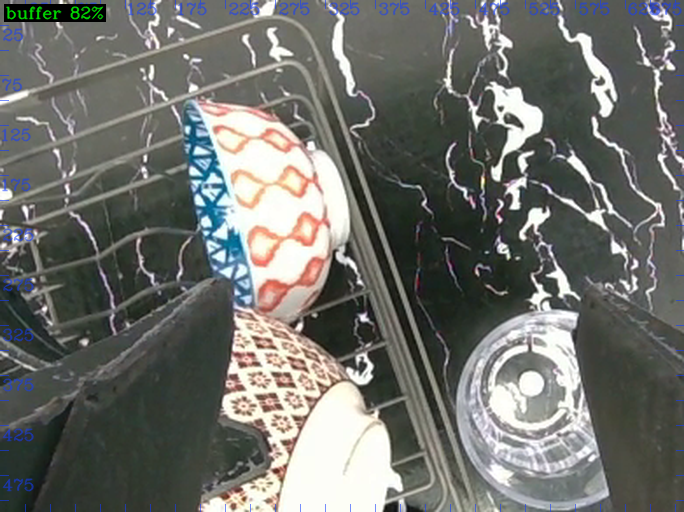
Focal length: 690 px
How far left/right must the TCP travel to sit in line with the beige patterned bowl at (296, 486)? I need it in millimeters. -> Left 34 millimeters.
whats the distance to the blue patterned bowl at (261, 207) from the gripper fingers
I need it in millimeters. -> ~139 millimeters.
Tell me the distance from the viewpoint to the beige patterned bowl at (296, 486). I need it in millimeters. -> ~223 millimeters.
